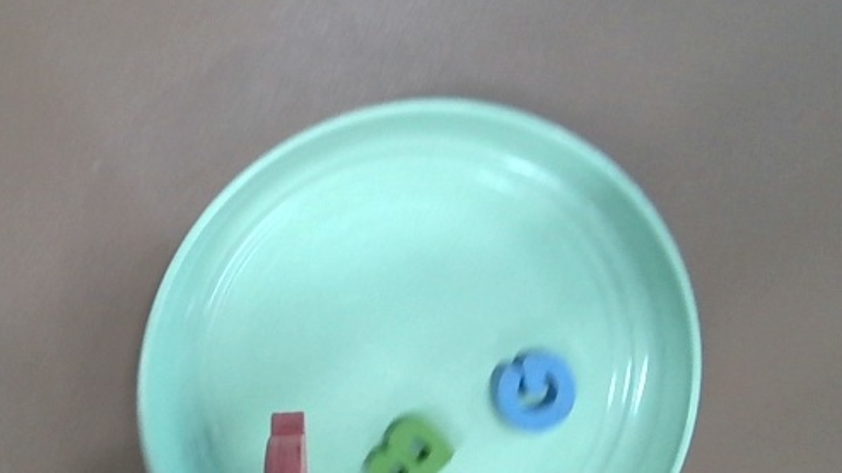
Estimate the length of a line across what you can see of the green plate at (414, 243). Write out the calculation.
Actual size ≈ 19.3 cm
Opposite edges: (160, 293), (697, 395)
Size in the image = √((697 − 160)² + (395 − 293)²) = 547 px
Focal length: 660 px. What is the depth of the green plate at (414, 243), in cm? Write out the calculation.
Depth = focal length × actual size ÷ size in the image = 660 × 19.3 ÷ 547 = 23.3 cm
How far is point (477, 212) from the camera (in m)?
0.242
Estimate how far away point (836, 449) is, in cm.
27.5
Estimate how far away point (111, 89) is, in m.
0.229
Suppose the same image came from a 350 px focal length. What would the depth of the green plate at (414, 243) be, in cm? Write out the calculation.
Depth = focal length × actual size ÷ size in the image = 350 × 19.3 ÷ 547 = 12.3 cm
